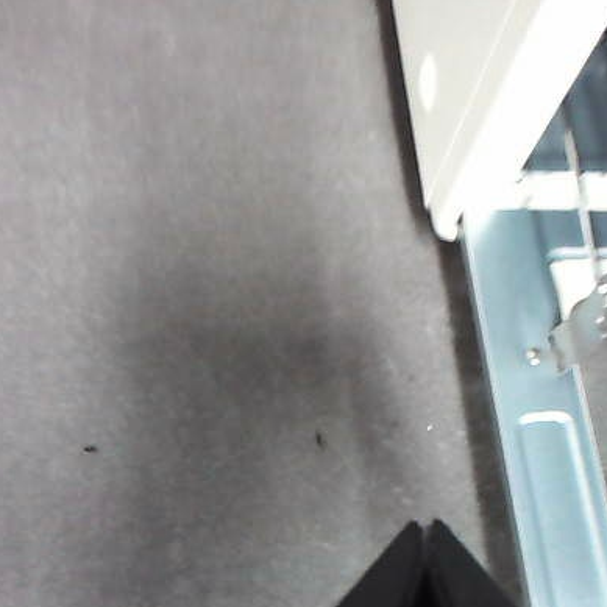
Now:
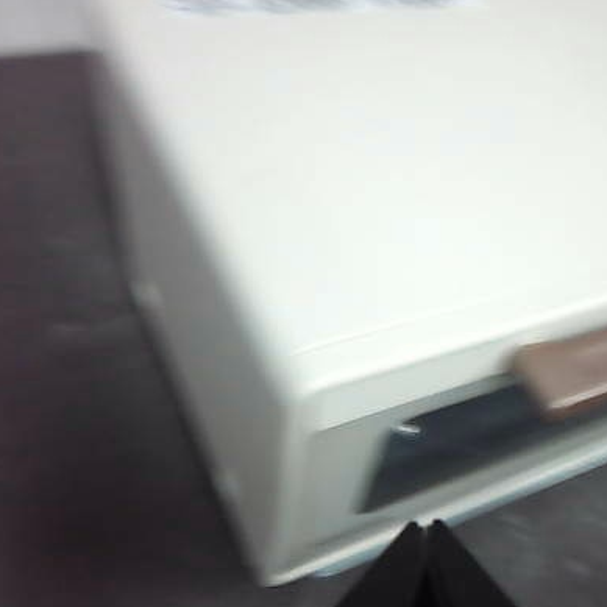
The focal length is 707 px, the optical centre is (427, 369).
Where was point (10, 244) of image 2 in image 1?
out of view
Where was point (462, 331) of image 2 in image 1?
out of view
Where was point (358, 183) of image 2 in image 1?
out of view
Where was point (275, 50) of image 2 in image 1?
out of view
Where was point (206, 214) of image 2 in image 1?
out of view
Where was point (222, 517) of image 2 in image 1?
[400, 158]
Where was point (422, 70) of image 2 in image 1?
out of view
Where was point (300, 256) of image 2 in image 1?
out of view
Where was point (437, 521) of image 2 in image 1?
on the gripper
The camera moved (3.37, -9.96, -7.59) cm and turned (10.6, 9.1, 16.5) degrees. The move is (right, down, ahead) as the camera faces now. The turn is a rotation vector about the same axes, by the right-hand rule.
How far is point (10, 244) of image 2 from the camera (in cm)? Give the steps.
Same point in image 1: out of view, so can't triangulate
Depth: about 45.3 cm
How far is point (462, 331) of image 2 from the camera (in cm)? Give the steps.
Same point in image 1: out of view, so can't triangulate
Depth: about 22.6 cm
